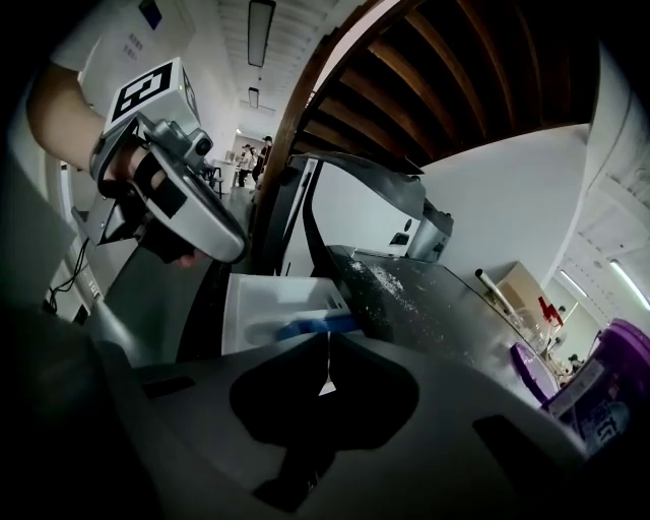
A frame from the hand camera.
Going straight from the surface at (244, 302) to the blue insert near (306, 328) covers 3 inches.
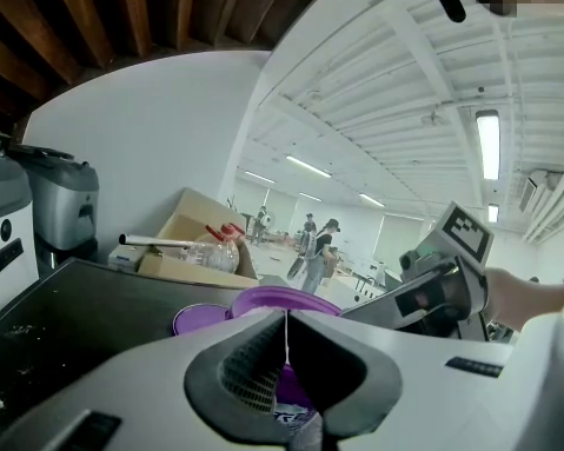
Going straight from the tub near (286, 302) to the surface at (150, 225) covers 53 inches.
